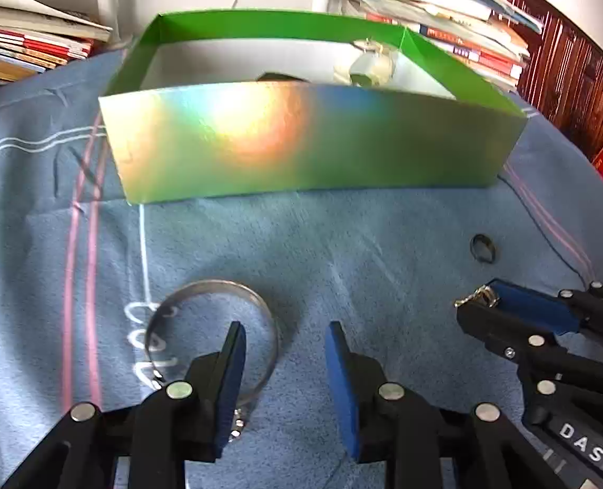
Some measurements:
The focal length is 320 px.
**How far is the shiny green box at (310, 146) from where the picture was taken? Answer in a sentence.**
The estimated depth of the shiny green box at (310, 146) from the camera is 17.2 cm.

**How far is the pale watch at (368, 64) from where the picture was taken? Answer in a sentence.**
The estimated depth of the pale watch at (368, 64) from the camera is 27.0 cm.

**How far is the surface at (71, 104) from where the picture was taken? Answer in a sentence.**
The estimated depth of the surface at (71, 104) from the camera is 24.7 cm.

**How far is the surface at (201, 372) from where the picture was taken? Answer in a sentence.**
The estimated depth of the surface at (201, 372) from the camera is 8.7 cm.

**How far is the surface at (522, 252) from where the picture was taken? Answer in a sentence.**
The estimated depth of the surface at (522, 252) from the camera is 20.0 cm.

**How far is the surface at (19, 152) from where the picture was taken? Answer in a sentence.**
The estimated depth of the surface at (19, 152) from the camera is 19.1 cm.

